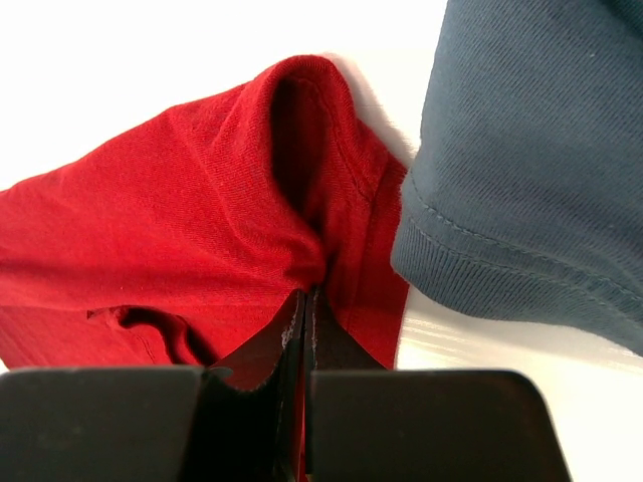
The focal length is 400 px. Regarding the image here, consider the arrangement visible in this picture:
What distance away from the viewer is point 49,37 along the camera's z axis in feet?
0.606

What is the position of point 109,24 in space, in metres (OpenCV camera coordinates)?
(-0.088, -0.090, 0.160)

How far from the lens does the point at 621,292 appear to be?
0.082 meters

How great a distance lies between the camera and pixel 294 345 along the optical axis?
91 mm

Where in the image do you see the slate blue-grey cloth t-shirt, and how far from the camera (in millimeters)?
(522, 151), 80 millimeters

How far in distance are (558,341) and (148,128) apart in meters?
0.175

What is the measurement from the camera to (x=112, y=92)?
0.585 ft

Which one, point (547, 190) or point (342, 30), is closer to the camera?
point (547, 190)

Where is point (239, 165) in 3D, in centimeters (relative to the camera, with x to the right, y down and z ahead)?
(-2.9, -2.7, 13.7)

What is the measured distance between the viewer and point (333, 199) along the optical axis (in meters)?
0.140

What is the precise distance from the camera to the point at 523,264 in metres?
0.085

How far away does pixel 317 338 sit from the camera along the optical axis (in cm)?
9.4

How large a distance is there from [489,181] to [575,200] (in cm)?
1.7

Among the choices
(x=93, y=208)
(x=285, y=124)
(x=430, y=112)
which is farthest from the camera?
(x=93, y=208)

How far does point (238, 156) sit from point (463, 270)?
8.4cm

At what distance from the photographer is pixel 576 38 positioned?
0.239ft

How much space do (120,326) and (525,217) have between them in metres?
0.241

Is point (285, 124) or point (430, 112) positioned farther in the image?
point (285, 124)
